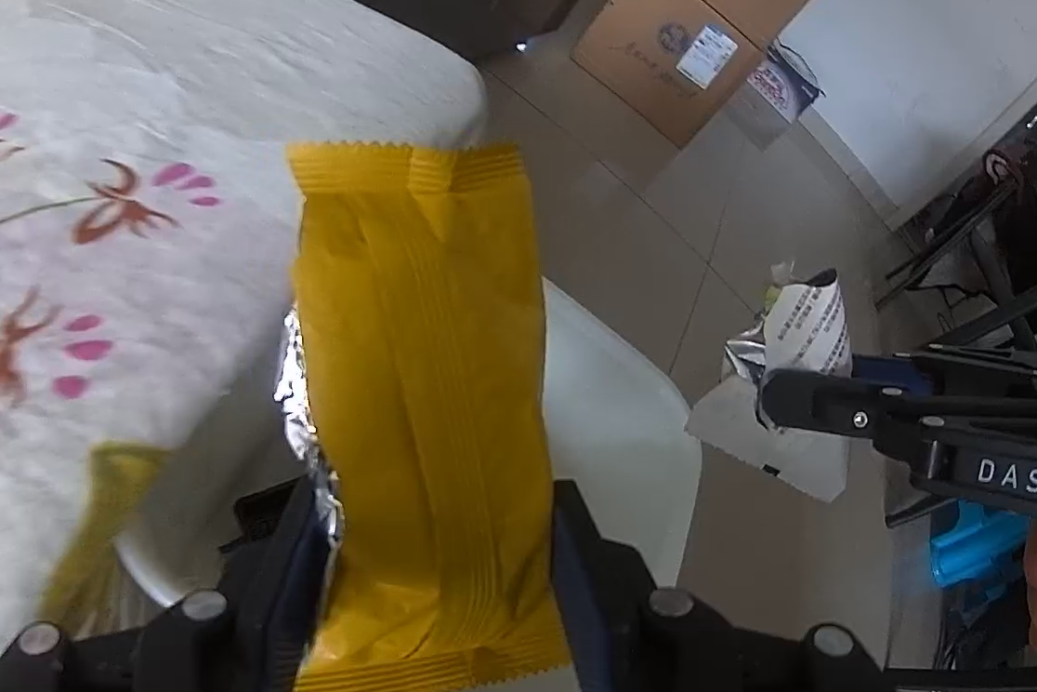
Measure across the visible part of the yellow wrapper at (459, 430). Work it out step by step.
Real span ≈ 4.1 cm
Opposite edges: (317, 430), (544, 431)
Span in pixels = √((544 − 317)² + (431 − 430)²) = 227 px
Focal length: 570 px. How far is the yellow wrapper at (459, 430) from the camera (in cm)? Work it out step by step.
Depth = focal length × real span ÷ span in pixels = 570 × 4.1 ÷ 227 = 10.3 cm
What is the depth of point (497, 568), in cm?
10.0
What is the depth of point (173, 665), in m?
0.06
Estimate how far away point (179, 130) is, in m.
0.18
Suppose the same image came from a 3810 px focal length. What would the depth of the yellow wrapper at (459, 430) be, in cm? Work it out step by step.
Depth = focal length × real span ÷ span in pixels = 3810 × 4.1 ÷ 227 = 68.8 cm
